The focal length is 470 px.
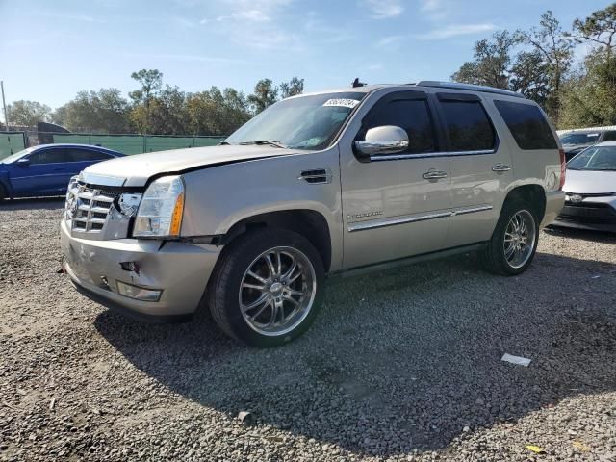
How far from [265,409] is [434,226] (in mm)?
2380

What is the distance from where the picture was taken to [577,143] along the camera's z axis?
14164 millimetres

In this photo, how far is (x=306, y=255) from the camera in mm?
3432

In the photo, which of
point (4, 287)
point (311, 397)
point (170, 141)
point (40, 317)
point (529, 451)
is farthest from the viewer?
point (170, 141)

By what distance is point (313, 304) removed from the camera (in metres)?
3.52

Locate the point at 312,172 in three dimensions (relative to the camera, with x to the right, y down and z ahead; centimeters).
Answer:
(3, -43, 342)

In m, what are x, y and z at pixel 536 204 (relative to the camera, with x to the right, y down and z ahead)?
(2.68, -0.31, 5.46)

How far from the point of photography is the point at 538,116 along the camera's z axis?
5.49m

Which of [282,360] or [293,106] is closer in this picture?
[282,360]

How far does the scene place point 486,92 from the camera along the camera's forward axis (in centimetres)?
502

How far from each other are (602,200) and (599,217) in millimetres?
248

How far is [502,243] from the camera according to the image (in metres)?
5.06

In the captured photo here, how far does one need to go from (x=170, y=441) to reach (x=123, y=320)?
67.8 inches

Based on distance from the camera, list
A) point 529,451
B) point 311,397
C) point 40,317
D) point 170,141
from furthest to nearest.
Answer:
1. point 170,141
2. point 40,317
3. point 311,397
4. point 529,451

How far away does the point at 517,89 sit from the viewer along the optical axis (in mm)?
50000

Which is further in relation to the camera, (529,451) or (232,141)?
(232,141)

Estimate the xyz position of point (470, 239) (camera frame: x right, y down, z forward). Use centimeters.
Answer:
(164, 8, 473)

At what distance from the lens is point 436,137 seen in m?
4.31

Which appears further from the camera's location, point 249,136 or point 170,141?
point 170,141

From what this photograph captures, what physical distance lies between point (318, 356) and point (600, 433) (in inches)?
66.6

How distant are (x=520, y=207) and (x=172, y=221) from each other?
3.95 metres

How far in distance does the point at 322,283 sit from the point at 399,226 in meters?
0.90

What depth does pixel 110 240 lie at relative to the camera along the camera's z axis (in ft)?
9.99
